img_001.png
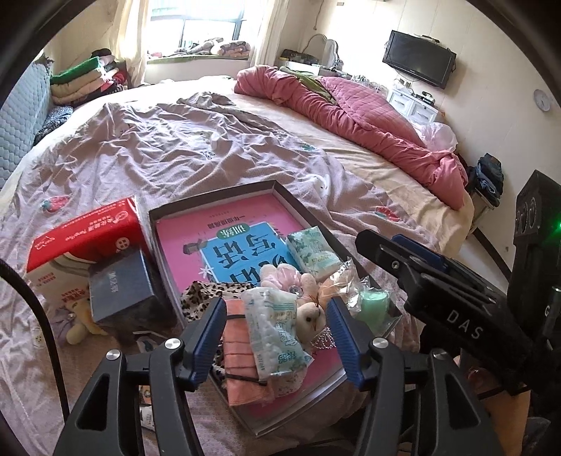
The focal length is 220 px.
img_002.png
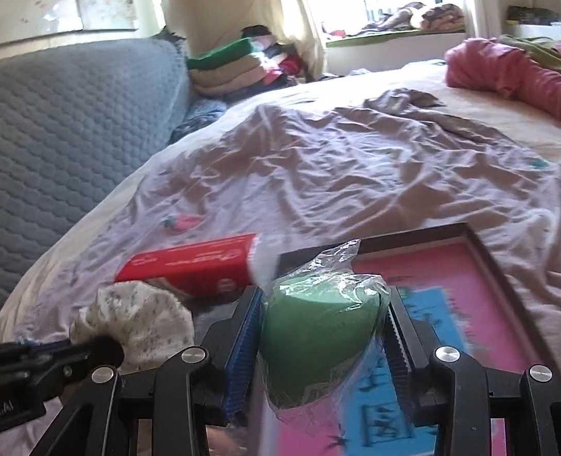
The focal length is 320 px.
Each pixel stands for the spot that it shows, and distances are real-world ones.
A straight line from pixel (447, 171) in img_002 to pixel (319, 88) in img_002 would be 44.9in long.
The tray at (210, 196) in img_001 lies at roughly 12.4in from the camera.
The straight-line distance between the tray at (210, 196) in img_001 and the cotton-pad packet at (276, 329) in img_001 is 9.3in.
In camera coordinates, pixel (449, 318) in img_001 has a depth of 2.8in.
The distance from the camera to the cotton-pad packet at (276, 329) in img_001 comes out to 6.1in.
